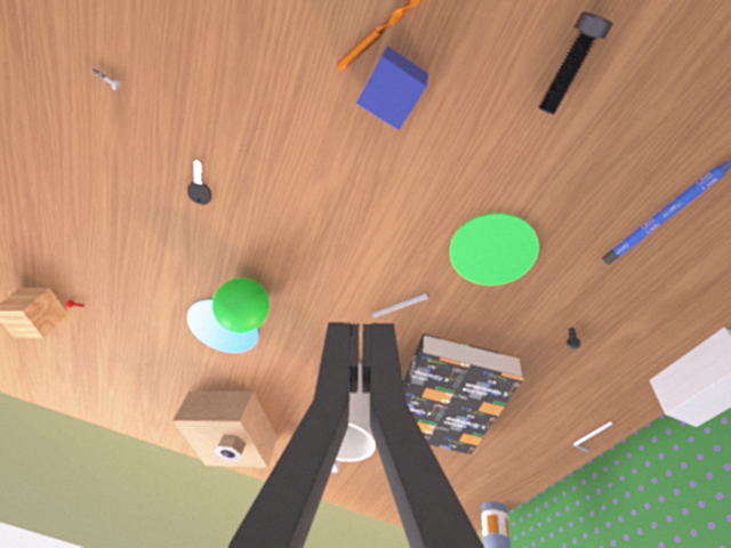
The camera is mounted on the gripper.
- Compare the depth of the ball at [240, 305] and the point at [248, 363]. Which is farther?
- The point at [248, 363]
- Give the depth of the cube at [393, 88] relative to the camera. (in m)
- 0.337 m
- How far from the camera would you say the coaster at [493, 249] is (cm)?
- 45.6 cm
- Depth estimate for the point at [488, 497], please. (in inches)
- 30.5 in
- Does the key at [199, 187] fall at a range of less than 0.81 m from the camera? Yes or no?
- Yes
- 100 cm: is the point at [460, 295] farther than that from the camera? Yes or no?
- No
